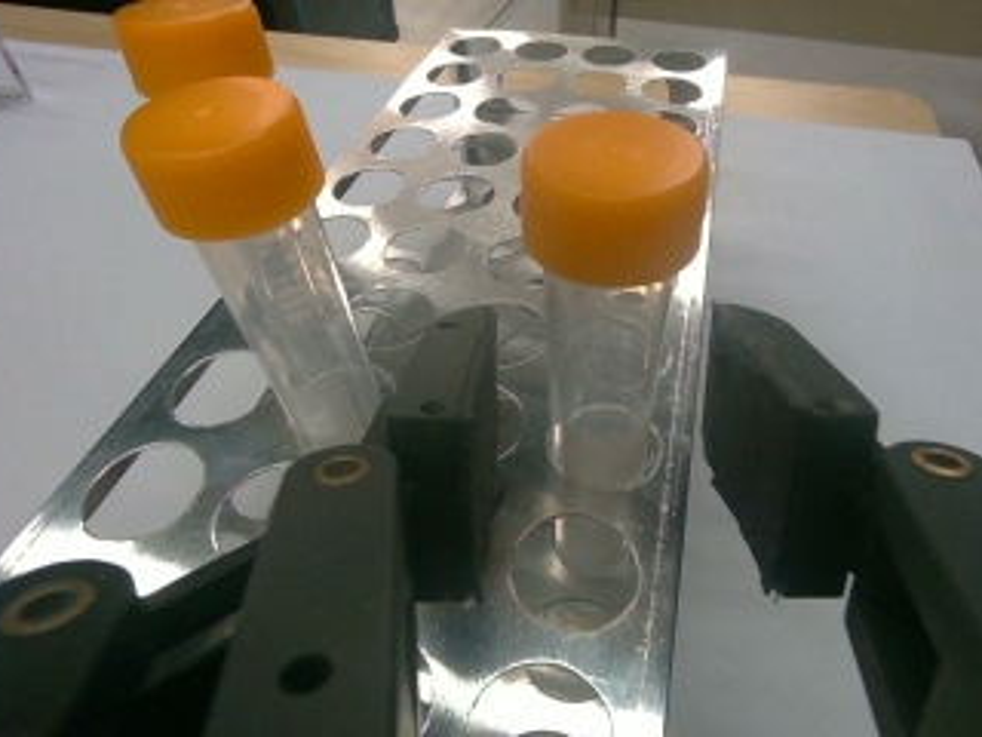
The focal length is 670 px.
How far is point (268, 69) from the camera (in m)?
0.109
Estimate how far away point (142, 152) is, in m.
0.074
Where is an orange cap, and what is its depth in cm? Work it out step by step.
Position in the image: (219, 145)
Edge pixels: (142, 190), (305, 127)
Apparent size = √((305 − 142)² + (190 − 127)²) = 175 px
Actual size ≈ 2.0 cm
Distance from the camera = focal length × actual size ÷ apparent size = 670 × 2.0 ÷ 175 = 7.7 cm
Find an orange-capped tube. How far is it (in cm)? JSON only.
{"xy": [188, 38], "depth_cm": 9.8}
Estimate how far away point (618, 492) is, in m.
0.098
